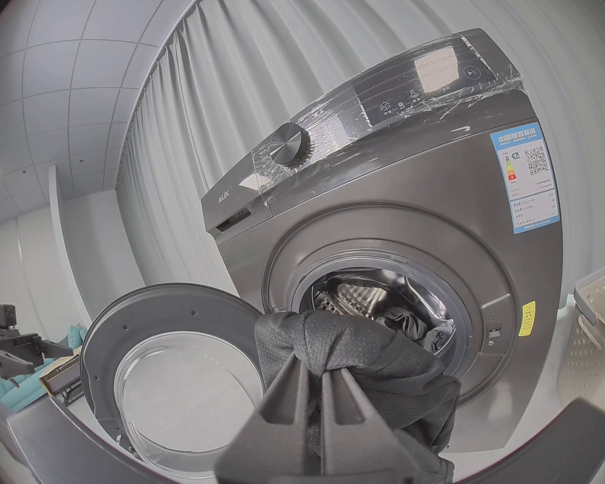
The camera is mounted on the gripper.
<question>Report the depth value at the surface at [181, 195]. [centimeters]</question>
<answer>138.2 centimeters</answer>
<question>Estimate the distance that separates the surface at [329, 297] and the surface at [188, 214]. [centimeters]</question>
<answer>130.4 centimeters</answer>
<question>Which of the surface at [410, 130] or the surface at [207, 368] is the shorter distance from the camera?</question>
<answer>the surface at [410, 130]</answer>
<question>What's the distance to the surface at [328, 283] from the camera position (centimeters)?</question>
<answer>67.2 centimeters</answer>
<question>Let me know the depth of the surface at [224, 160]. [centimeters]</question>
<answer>103.7 centimeters</answer>
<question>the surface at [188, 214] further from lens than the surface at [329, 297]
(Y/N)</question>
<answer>Y</answer>
